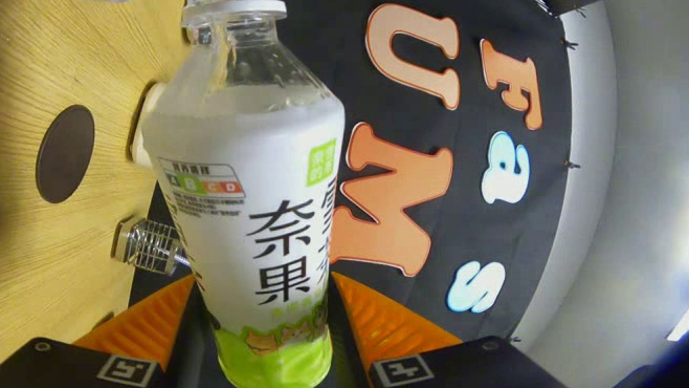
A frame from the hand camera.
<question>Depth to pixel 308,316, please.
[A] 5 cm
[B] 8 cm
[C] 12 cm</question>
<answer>[C]</answer>
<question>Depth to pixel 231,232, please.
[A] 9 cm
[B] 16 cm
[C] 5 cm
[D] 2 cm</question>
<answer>[A]</answer>
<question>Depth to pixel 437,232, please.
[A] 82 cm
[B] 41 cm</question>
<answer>[A]</answer>
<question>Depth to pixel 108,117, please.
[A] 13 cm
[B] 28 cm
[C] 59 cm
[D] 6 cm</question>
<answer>[B]</answer>
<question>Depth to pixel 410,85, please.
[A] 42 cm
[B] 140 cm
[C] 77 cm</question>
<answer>[C]</answer>
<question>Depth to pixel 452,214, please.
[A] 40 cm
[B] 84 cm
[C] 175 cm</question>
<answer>[B]</answer>
